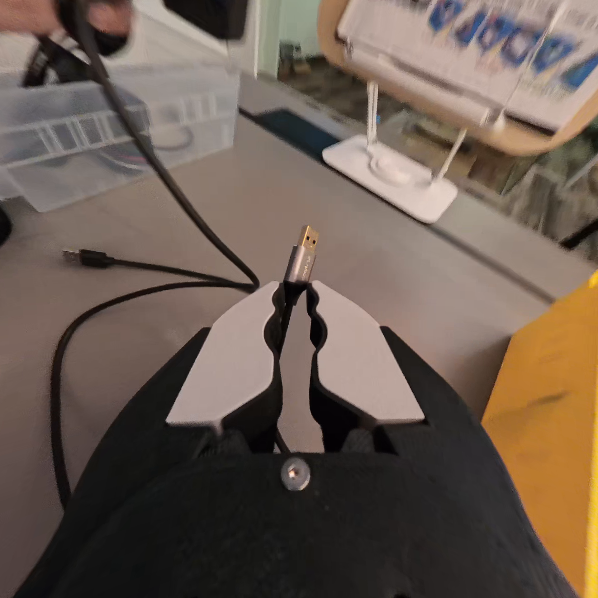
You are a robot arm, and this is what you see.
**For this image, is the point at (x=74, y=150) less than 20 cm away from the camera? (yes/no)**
No.

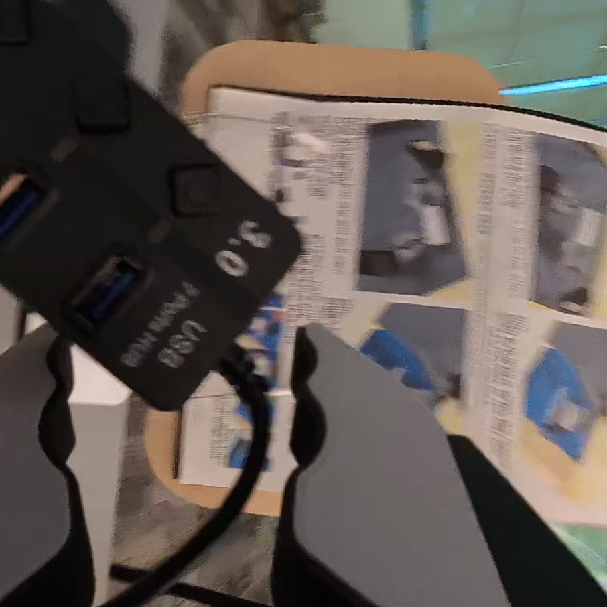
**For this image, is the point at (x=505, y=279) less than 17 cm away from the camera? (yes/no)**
No.

